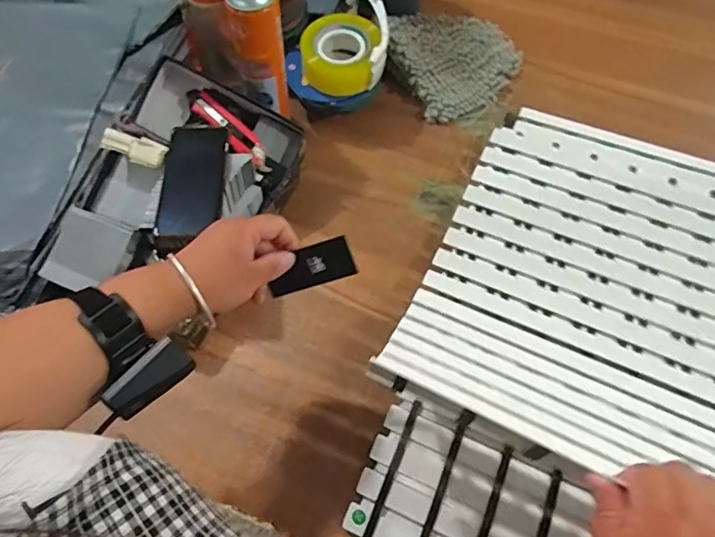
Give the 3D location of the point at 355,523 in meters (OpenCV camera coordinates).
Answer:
(-0.003, 0.276, 0.584)

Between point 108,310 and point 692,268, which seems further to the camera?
point 692,268

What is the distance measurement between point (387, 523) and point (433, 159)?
51.9cm

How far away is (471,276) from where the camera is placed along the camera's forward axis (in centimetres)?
72.2

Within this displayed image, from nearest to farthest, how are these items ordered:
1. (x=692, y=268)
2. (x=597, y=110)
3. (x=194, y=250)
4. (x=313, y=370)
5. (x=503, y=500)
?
(x=194, y=250)
(x=503, y=500)
(x=313, y=370)
(x=692, y=268)
(x=597, y=110)

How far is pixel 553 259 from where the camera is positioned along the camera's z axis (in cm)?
73.7

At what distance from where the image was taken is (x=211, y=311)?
1.517 ft

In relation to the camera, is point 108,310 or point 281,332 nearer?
point 108,310

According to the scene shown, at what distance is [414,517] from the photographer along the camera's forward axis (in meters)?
0.58

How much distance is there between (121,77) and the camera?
87.1 cm

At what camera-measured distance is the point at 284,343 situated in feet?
2.26

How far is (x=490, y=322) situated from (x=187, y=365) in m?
0.40

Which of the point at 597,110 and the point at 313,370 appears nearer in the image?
the point at 313,370

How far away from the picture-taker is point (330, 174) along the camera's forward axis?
0.81 metres

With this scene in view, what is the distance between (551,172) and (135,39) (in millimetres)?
716

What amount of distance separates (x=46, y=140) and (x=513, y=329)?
757 mm

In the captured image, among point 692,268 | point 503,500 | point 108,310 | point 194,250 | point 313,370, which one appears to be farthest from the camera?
point 692,268

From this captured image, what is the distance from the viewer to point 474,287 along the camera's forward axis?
71.4 centimetres

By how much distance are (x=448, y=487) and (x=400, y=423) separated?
3.23 inches

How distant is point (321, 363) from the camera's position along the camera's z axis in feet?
2.23

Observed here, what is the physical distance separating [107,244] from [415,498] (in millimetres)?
477

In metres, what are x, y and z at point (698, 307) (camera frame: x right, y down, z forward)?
(0.425, 0.049, 0.715)

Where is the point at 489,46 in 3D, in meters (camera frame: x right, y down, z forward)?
(0.215, -0.366, 0.910)
